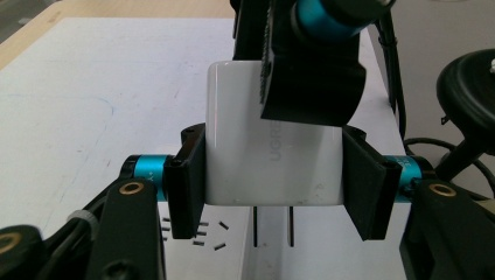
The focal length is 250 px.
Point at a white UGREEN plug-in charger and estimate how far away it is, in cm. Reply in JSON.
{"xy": [273, 159], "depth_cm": 8.0}
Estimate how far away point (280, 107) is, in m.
0.08
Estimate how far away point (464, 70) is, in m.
0.48
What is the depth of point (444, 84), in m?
0.48
